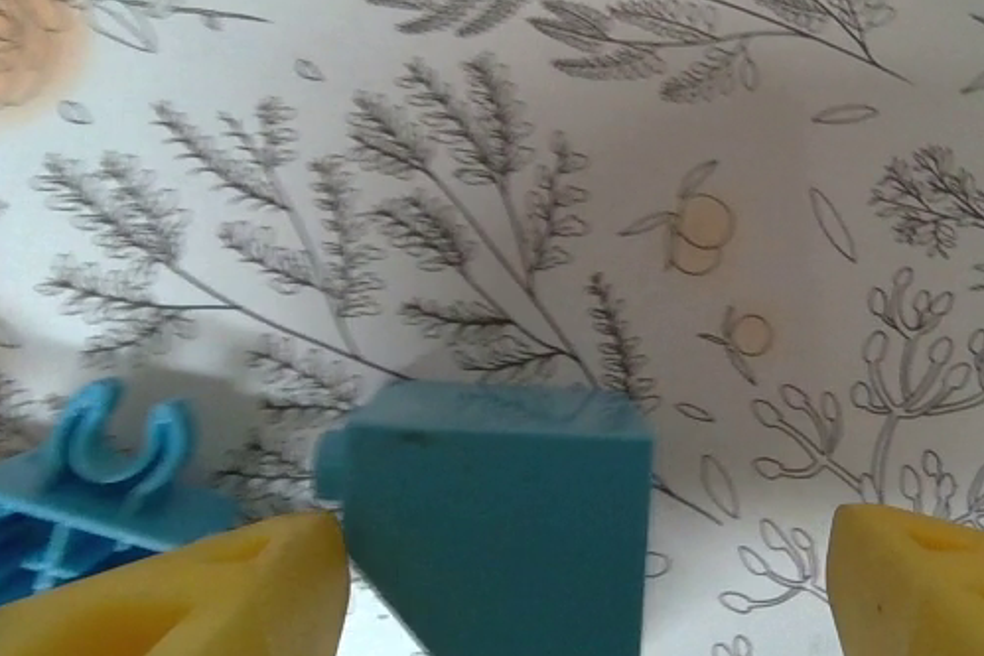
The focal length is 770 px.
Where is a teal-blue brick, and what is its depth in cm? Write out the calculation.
Pixel: (505, 536)
Edges: (348, 547), (643, 561)
Span in the image = sqrt((643 - 348)^2 + (561 - 547)^2) = 295 px
Physical span ≈ 3.6 cm
Depth = focal length * physical span / span in the image = 770 * 3.6 / 295 = 9.4 cm
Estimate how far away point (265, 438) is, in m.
0.124
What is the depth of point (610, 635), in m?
0.095
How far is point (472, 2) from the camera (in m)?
0.126
